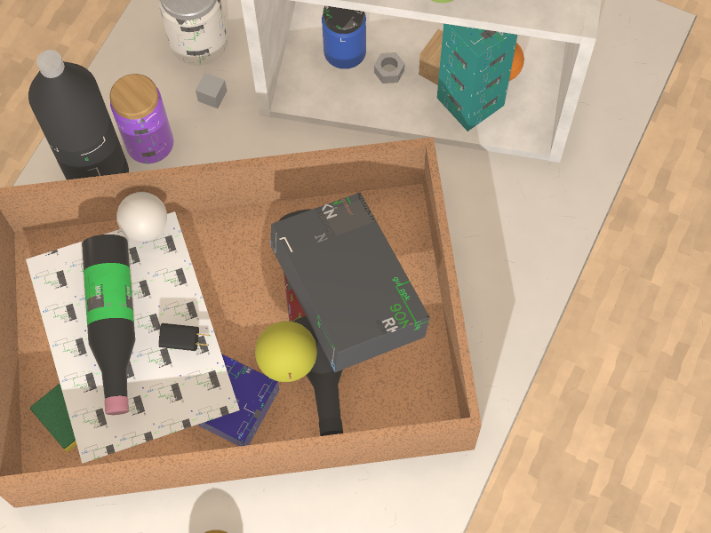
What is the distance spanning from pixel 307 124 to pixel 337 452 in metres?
0.511

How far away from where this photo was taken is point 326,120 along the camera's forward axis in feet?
6.243

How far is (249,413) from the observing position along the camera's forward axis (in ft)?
5.627

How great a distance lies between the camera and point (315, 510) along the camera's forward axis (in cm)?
170.9

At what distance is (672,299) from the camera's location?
8.158 feet

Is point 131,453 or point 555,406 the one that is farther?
point 555,406

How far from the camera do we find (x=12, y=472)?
1.679 metres

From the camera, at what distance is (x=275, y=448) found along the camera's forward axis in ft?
5.307

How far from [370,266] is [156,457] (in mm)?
356

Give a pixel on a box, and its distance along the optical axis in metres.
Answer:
(474, 72), 1.744 metres

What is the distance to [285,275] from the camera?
5.815 ft

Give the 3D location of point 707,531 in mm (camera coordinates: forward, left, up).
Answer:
(2324, -616, -464)

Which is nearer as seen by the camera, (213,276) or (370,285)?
(370,285)

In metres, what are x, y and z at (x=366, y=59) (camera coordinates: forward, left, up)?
(1.940, -0.016, 0.303)

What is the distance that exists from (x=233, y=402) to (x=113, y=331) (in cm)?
17.8

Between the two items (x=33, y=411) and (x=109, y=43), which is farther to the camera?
(x=109, y=43)

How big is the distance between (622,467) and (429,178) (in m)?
0.850

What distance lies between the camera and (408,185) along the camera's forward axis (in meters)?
1.877
